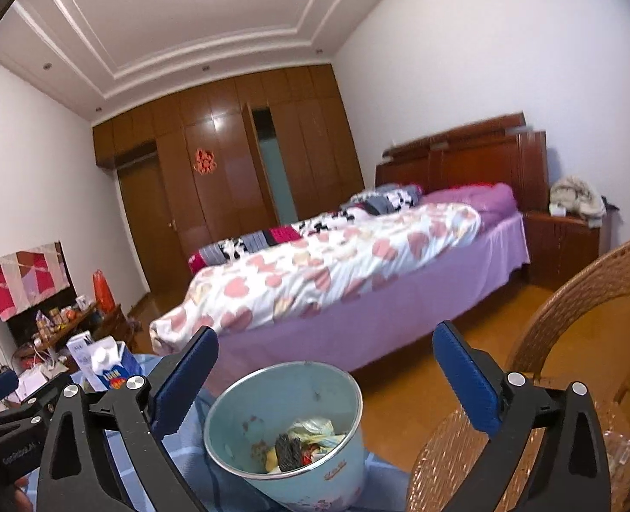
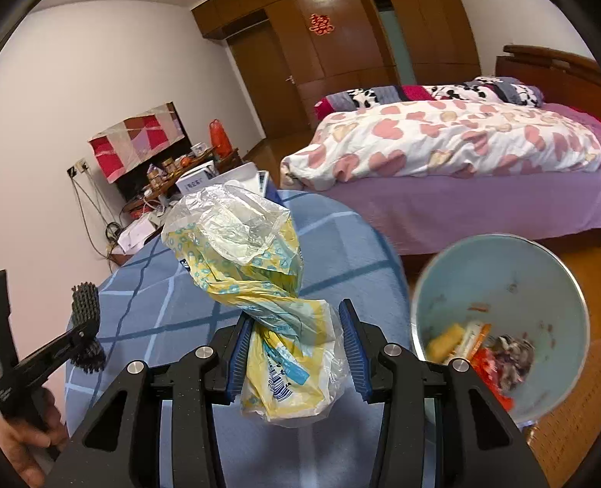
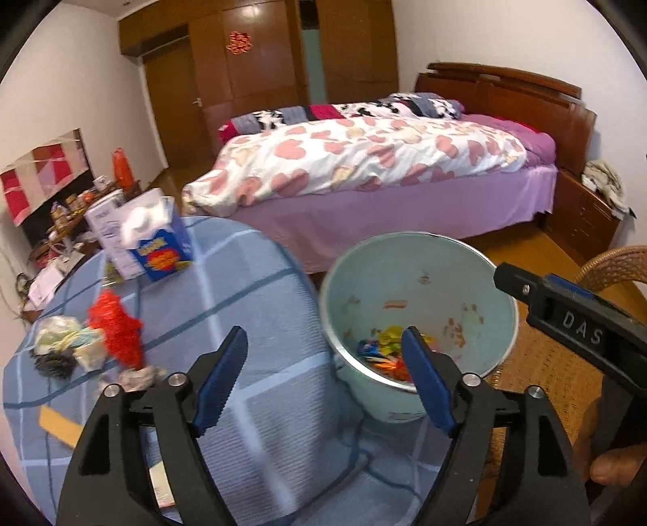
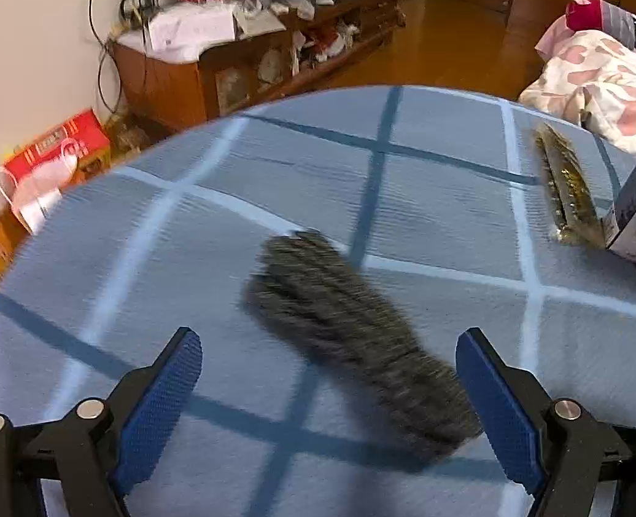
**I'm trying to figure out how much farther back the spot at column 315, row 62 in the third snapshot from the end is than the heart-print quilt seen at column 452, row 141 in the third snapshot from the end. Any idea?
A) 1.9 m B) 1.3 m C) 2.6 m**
A)

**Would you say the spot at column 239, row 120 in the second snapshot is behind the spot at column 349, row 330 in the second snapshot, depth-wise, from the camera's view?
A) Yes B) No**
A)

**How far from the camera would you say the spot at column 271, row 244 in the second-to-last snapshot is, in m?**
0.3 m

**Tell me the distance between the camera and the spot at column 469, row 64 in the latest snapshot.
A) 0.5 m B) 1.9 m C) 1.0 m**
B)

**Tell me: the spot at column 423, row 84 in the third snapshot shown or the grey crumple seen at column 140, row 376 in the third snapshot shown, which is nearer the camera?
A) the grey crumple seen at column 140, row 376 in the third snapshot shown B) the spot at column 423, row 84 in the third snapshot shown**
A)

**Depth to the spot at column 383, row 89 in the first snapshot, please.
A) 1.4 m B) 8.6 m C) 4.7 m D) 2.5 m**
D)

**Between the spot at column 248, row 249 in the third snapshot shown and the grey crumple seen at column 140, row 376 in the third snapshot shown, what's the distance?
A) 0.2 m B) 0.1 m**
A)

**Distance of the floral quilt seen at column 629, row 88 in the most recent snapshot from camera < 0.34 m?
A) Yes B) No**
B)

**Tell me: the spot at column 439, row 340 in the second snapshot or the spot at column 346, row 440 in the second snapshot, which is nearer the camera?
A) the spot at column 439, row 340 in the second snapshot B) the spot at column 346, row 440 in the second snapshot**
B)

